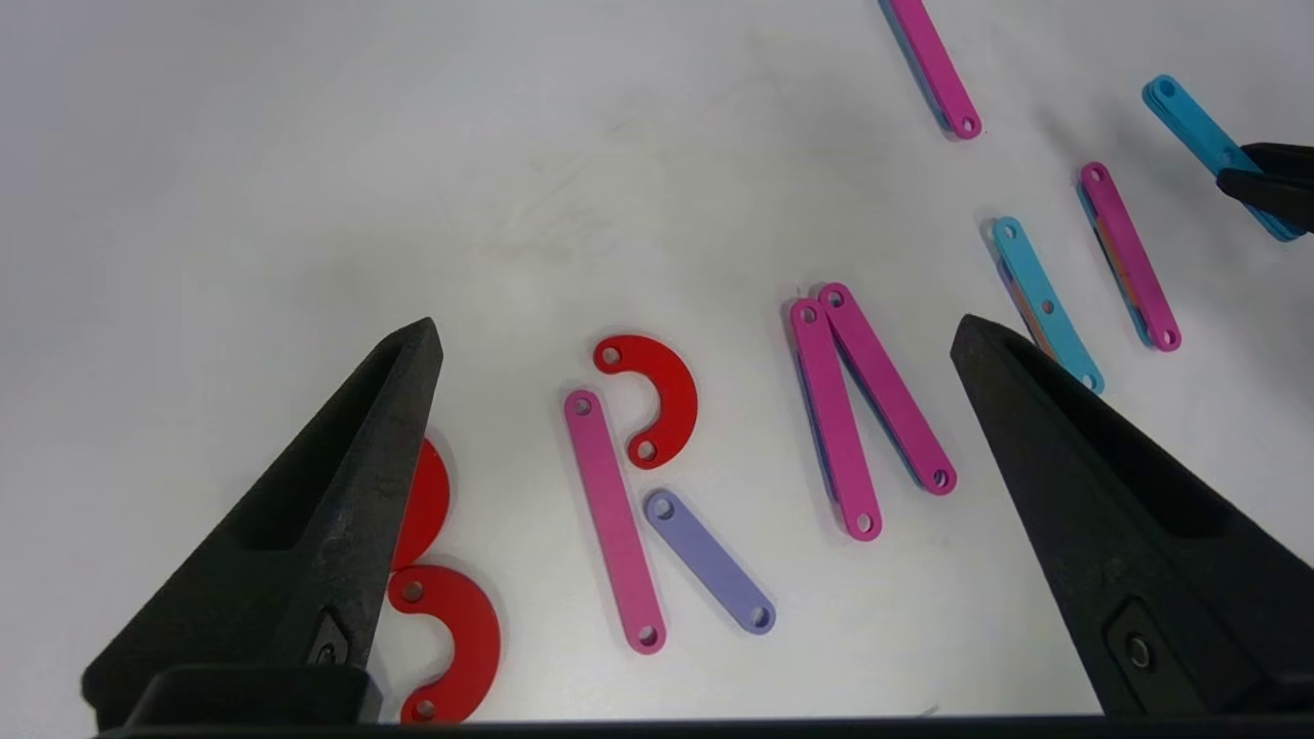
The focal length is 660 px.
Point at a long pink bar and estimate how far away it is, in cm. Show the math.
Location: (818, 360)
Edges: (800, 299), (866, 540)
Size in pixels = √((866 - 800)² + (540 - 299)²) = 250 px
Real size ≈ 13.0 cm
Distance = focal length × real size / size in pixels = 660 × 13.0 / 250 = 34.3 cm
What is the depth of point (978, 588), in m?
0.360
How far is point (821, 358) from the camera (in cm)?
35.1
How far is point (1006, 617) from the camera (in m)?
0.360
